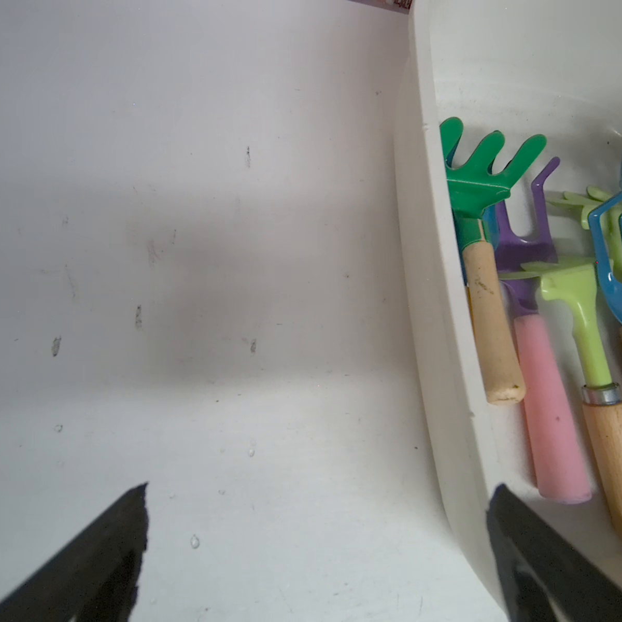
In the gripper's forward direction, the gap from the tips to the white storage box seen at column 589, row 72 measures 260 mm.
The alignment correction needed for the white storage box in the tool frame is 214 mm to the right and 117 mm up.
